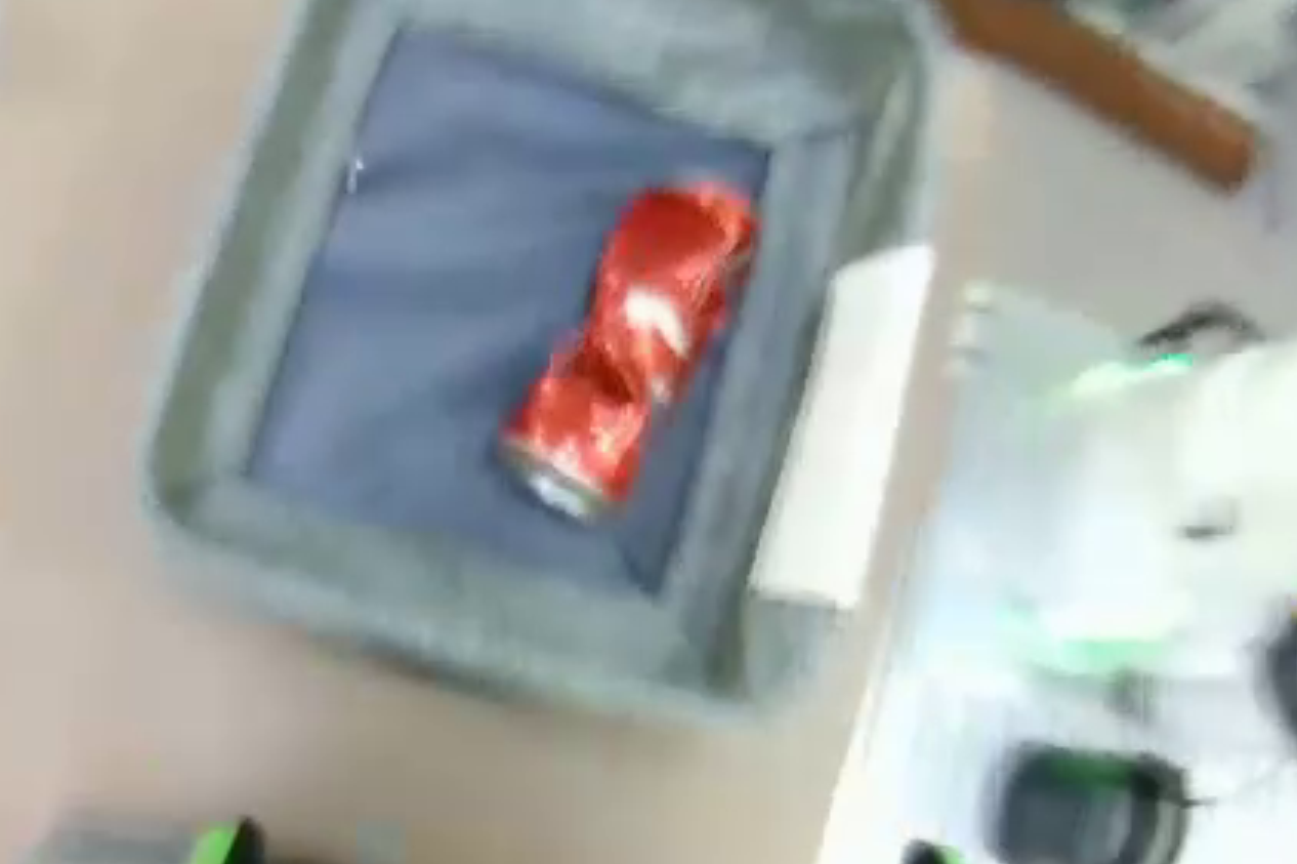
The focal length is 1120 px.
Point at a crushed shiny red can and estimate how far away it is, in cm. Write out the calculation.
Pixel: (683, 238)
Edges: (544, 503), (719, 185)
Apparent size = √((719 - 544)² + (503 - 185)²) = 363 px
Real size ≈ 13.3 cm
Distance from the camera = focal length × real size / apparent size = 1120 × 13.3 / 363 = 41.0 cm
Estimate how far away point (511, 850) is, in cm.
41.8
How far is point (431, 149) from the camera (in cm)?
41.7
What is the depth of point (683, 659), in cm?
41.7
